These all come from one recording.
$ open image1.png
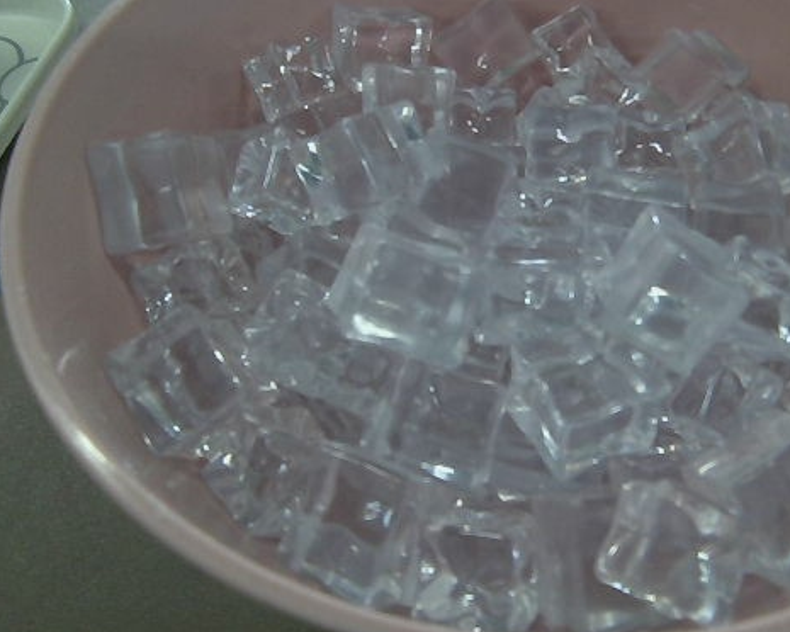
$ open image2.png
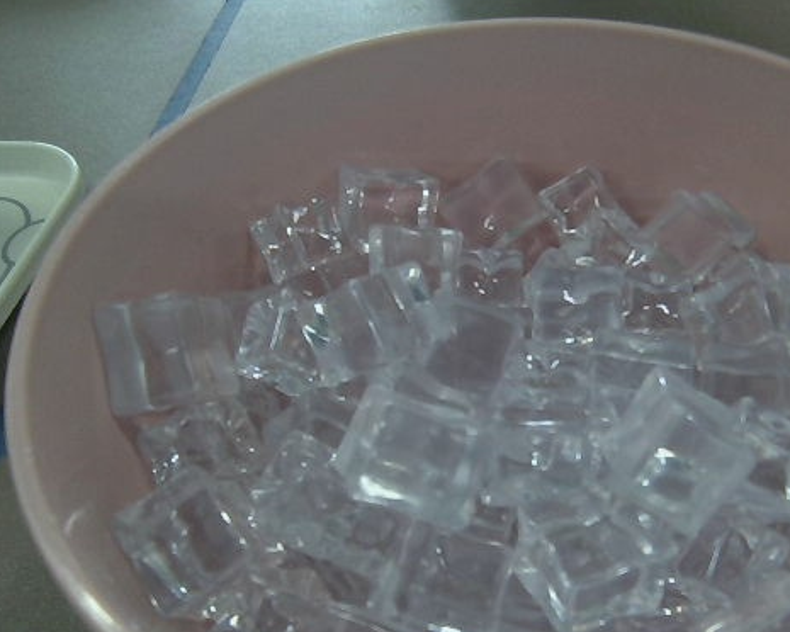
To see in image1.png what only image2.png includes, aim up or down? up
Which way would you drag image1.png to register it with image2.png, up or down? down
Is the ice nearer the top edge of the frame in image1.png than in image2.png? yes
